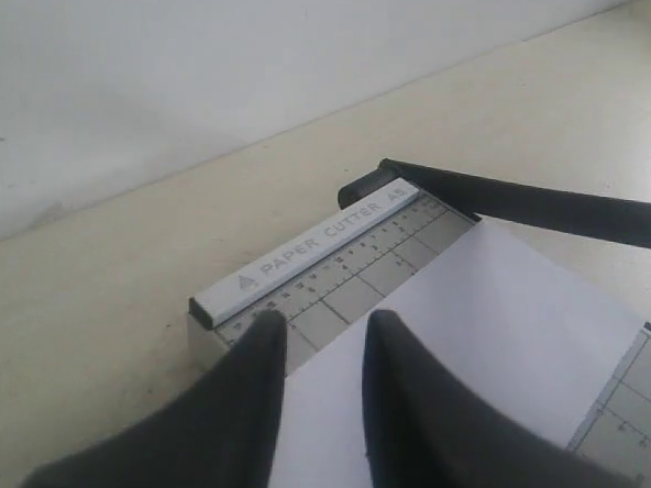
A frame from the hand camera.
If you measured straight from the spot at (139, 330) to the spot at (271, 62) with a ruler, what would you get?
Close to 22.1 cm.
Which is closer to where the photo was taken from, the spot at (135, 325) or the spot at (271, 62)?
the spot at (135, 325)
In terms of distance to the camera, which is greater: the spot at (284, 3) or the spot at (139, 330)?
The spot at (284, 3) is further.
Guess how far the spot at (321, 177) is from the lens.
It's about 42.3 cm away.
